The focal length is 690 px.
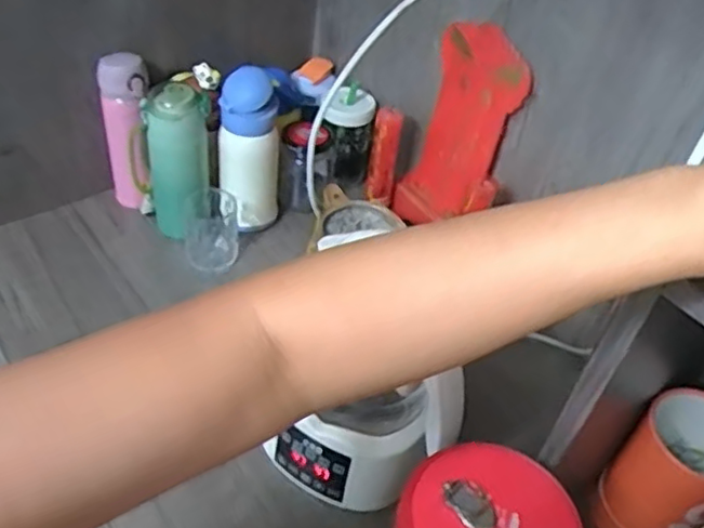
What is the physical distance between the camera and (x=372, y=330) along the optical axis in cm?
31.0

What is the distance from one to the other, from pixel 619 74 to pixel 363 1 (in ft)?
1.294

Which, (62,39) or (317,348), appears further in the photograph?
(62,39)

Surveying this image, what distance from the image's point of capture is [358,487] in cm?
65.8

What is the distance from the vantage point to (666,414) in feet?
2.125

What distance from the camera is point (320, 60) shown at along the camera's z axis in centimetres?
104.3

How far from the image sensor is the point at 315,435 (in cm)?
63.3

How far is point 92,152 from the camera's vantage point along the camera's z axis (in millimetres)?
950

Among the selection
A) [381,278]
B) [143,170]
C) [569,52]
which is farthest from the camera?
[143,170]

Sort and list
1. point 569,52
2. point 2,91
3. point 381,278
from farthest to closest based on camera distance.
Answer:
point 2,91, point 569,52, point 381,278

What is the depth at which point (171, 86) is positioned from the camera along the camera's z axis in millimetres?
818

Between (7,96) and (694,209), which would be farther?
(7,96)

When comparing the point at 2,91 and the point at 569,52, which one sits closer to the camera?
the point at 569,52

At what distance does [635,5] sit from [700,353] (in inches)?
13.54

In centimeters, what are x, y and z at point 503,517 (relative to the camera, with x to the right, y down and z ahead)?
(10.7, 18.0, 48.8)

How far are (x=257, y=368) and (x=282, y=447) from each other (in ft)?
1.296

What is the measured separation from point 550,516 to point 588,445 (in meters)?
0.206

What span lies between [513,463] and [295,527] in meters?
0.260

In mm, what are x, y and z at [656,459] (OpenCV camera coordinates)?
(274, 175, 622)

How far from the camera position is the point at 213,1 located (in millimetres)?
920

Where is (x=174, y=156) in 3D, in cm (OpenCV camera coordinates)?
(-22.4, -13.6, 86.1)

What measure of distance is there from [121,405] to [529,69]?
631 mm

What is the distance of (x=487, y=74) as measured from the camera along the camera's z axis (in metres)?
0.814
